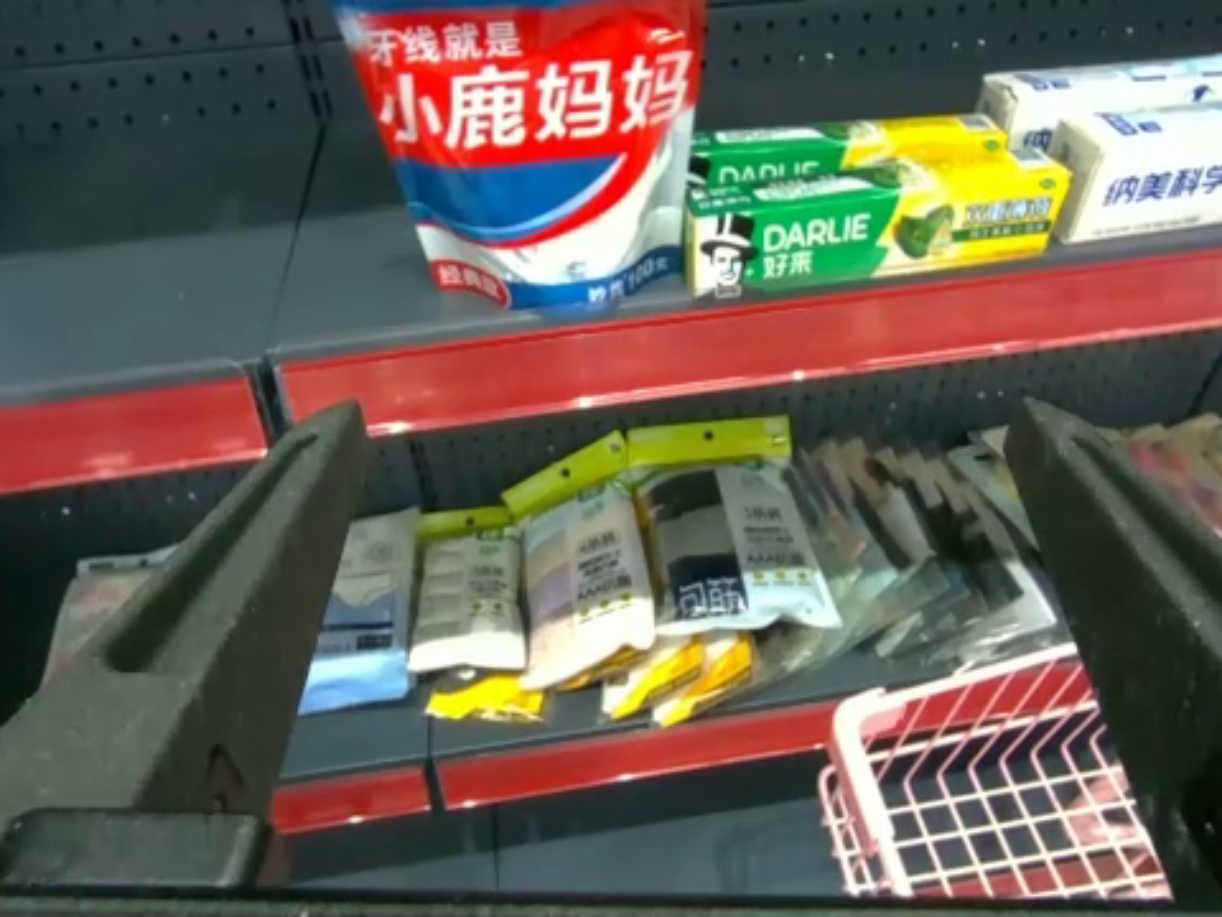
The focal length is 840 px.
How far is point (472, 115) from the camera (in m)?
0.347
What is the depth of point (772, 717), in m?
0.721
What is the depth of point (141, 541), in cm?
81.7
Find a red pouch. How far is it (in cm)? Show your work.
Position in the image: (533, 154)
Edge pixels: (388, 155), (688, 155)
Size in the image = 688 - 388 = 300 px
True size ~ 13.4 cm
Depth = focal length * true size / size in the image = 840 * 13.4 / 300 = 37.5 cm
